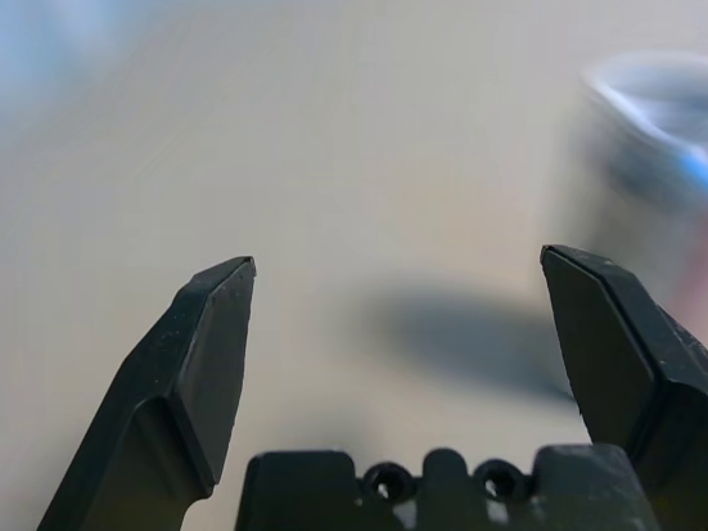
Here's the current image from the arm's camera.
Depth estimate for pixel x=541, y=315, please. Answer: 26 centimetres, roughly.
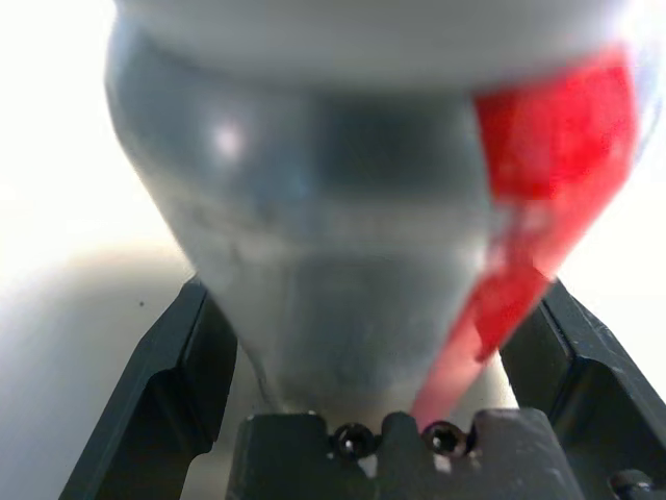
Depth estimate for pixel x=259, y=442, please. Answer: 6 centimetres, roughly.
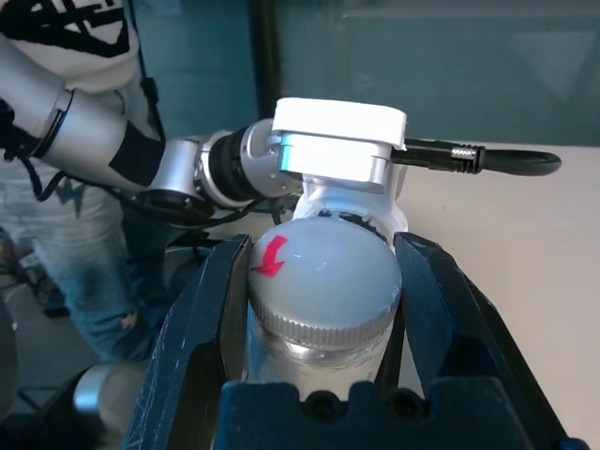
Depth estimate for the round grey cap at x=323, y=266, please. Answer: 12 centimetres, roughly.
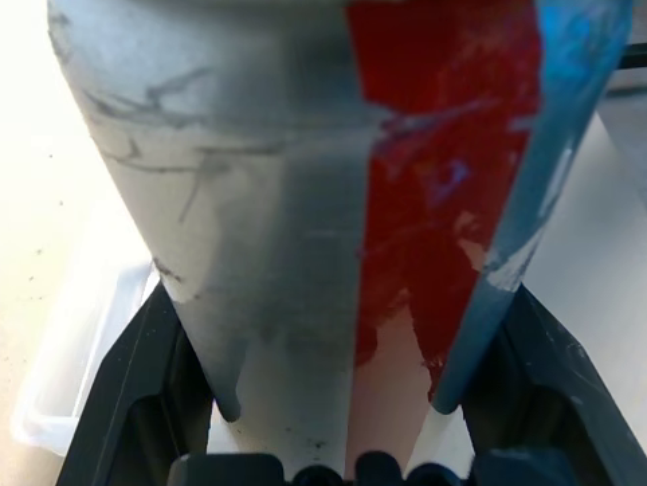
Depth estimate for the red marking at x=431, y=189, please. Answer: 6 centimetres, roughly.
